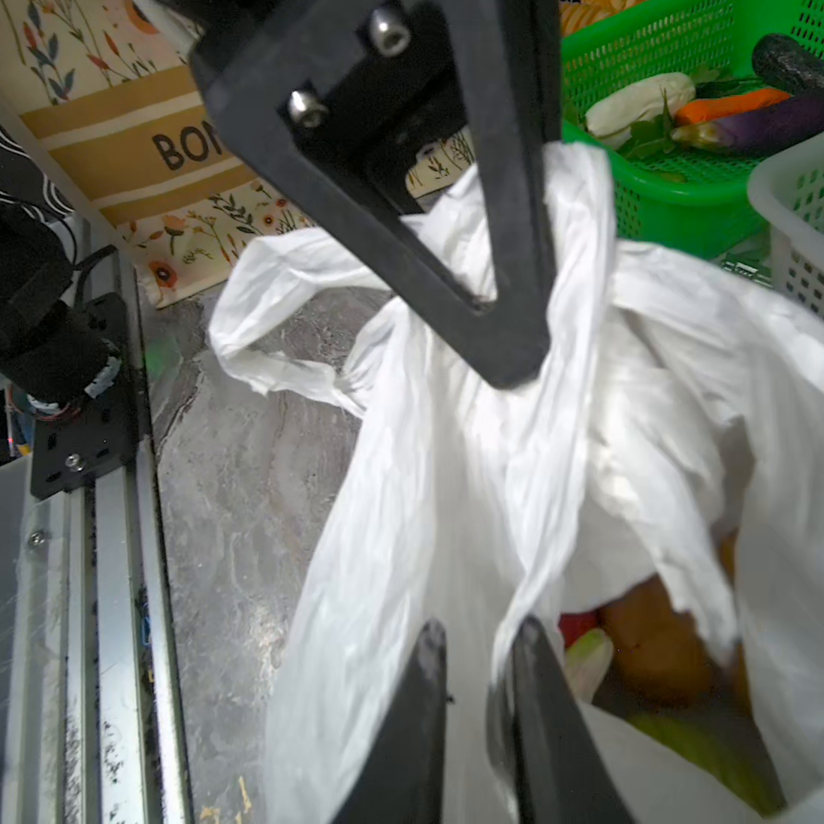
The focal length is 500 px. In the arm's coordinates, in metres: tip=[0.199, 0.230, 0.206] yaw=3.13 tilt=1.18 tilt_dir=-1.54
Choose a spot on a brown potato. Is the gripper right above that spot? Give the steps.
Brown potato: at (650, 641)
Spot straight below the gripper: (518, 751)
Gap right in the picture ≈ 0.062 m
Gap up in the picture ≈ 0.032 m
Picture right, in the arm's axes = (cos(yaw), sin(yaw)) = (cos(3.13), sin(3.13)) = (-1.000, 0.012)
Picture up, in the arm's axes = (-sin(yaw), cos(yaw)) = (-0.012, -1.000)
Move = gap right × picture right + gap up × picture up = 0.062 × (-1.000, 0.012) + 0.032 × (-0.012, -1.000) = (-0.062, -0.031) m
Goal = tip + move = (0.199, 0.230) + (-0.062, -0.031) = (0.137, 0.199) m
Distance to move = √((-0.062)² + (-0.031)²) = 0.069 m
Lined up (within 0.02 m)? 0.069 ≥ 0.02, so no
